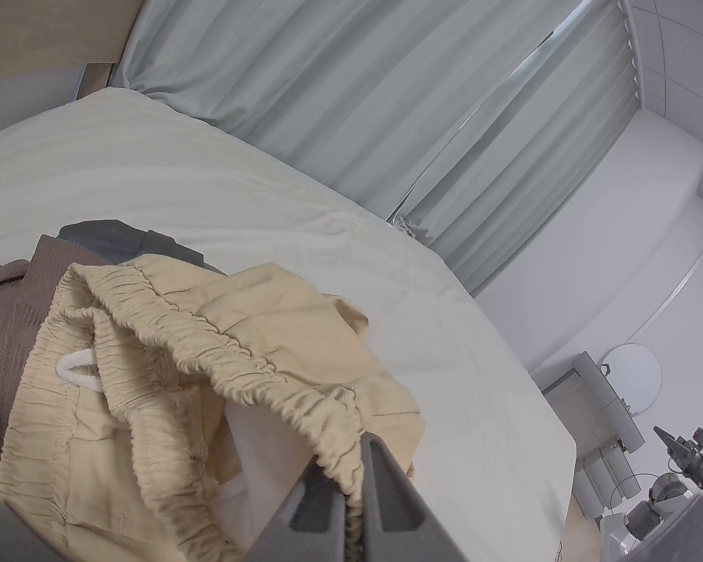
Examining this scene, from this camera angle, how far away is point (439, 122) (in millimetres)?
1095

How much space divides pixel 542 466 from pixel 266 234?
32.95 inches

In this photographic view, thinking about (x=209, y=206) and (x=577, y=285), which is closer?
(x=209, y=206)

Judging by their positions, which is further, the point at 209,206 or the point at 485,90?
the point at 485,90

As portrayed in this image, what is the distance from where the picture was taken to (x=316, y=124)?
970 millimetres

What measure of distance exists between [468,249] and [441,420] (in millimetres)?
1675

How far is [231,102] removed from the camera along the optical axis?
30.16 inches

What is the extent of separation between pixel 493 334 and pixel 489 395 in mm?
665

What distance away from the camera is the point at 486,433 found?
1.323 ft

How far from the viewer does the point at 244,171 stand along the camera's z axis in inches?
24.44

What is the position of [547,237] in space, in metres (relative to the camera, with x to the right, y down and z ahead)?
(1.702, -0.410, 1.859)

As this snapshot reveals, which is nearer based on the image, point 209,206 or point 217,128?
point 209,206

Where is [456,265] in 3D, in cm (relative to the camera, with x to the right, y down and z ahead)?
(80.5, -12.5, 185.5)

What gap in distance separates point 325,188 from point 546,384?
100.08 inches

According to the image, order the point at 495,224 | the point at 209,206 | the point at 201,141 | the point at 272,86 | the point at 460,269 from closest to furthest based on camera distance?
the point at 209,206 → the point at 201,141 → the point at 272,86 → the point at 495,224 → the point at 460,269

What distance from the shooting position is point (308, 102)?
886 millimetres

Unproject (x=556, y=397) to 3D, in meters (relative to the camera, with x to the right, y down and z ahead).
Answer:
(1.980, 1.074, 1.844)

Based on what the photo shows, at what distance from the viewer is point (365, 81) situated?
2.912ft

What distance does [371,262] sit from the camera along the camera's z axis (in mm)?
684

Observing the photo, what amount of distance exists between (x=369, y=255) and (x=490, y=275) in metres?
1.850

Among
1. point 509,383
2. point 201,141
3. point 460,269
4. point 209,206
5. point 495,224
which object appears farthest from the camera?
point 460,269

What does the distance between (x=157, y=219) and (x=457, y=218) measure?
1.690m

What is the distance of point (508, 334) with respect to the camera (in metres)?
2.038
